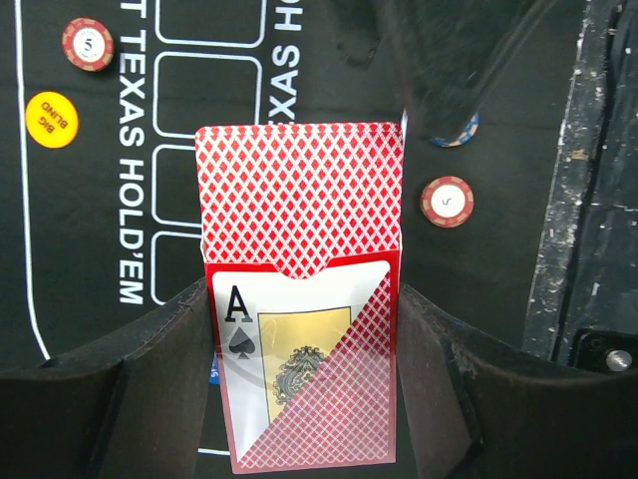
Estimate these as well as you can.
Pushing the red chip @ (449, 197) to the red-backed card deck moves it, in depth from the camera, closer
In this photo, the way the red-backed card deck must go, left or right, to reach the red chip is right.
